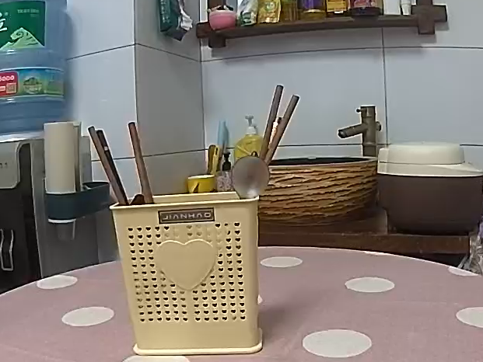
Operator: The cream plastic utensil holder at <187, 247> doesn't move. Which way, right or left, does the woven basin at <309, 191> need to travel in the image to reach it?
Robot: Left
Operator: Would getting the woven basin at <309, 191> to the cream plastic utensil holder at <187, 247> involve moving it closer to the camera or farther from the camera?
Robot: Closer
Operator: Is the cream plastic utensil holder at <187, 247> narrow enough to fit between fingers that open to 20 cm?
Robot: Yes
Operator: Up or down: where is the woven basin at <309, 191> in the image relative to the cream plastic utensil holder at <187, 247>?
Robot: Up
